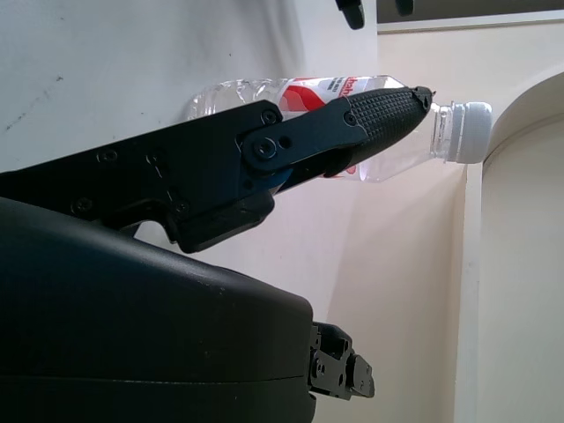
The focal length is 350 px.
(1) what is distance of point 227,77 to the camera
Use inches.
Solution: around 9.7 in
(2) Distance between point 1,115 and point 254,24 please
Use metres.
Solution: around 0.209 m
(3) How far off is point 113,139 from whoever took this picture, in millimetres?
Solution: around 160 mm
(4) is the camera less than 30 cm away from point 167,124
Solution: yes
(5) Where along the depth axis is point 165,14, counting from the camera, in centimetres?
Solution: around 18.1 cm
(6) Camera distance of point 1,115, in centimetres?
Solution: around 11.7 cm
